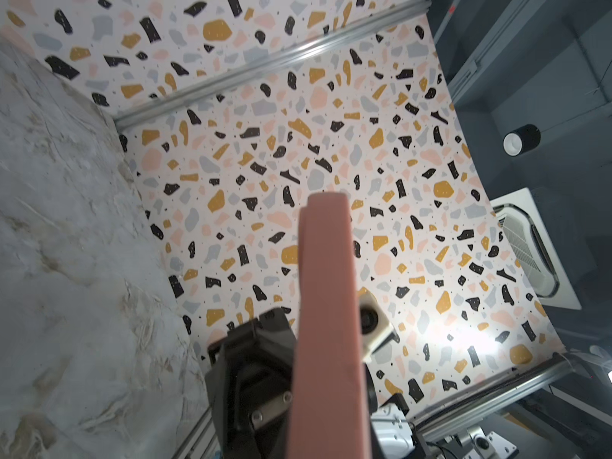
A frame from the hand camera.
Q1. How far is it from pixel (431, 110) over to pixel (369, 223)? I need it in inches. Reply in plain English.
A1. Straight-line distance, pixel (431, 110) to pixel (369, 223): 15.4 in.

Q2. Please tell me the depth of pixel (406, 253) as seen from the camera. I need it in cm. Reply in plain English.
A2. The depth of pixel (406, 253) is 74.6 cm.

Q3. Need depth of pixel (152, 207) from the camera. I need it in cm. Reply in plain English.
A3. The camera is separated from pixel (152, 207) by 73.8 cm.

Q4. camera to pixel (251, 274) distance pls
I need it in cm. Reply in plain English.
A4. From the lens, pixel (251, 274) is about 72.3 cm away.

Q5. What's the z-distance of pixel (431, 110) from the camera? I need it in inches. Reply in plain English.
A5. The camera sees pixel (431, 110) at a depth of 31.3 in.

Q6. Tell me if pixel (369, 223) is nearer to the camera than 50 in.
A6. yes

